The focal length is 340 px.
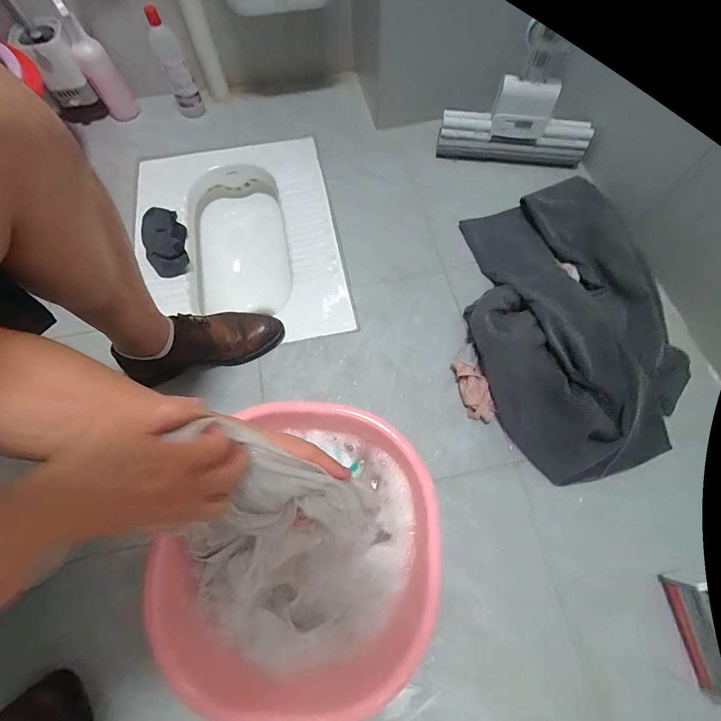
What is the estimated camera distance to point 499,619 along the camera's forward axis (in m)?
0.49

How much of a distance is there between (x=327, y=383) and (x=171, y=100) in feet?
2.74

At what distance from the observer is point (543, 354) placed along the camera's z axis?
0.57 metres

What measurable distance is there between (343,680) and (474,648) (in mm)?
206

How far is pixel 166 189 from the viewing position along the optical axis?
903mm

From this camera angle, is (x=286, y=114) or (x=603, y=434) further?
(x=286, y=114)

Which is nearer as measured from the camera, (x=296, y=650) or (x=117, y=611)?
(x=296, y=650)

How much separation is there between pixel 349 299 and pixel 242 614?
53.4 centimetres

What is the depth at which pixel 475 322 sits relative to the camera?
603 millimetres

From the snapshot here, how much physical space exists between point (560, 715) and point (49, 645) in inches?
26.91

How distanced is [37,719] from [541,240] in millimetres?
1033

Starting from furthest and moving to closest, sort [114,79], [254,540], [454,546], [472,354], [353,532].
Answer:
[114,79] > [472,354] > [454,546] > [254,540] > [353,532]

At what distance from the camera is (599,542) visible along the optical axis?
1.708ft

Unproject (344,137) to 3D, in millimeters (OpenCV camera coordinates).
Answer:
(-46, -625, 956)

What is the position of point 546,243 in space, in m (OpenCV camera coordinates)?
(0.375, -0.235, 0.686)

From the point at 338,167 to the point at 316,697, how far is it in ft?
3.33

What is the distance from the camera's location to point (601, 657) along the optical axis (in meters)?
0.46

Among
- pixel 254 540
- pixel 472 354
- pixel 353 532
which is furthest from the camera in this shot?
pixel 472 354

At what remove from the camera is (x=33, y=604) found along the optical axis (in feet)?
1.57

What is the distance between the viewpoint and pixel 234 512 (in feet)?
1.06

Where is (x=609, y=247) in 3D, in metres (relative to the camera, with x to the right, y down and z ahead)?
(0.472, -0.216, 0.649)

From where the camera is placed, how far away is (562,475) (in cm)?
53.6

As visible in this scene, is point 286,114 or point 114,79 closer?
point 114,79
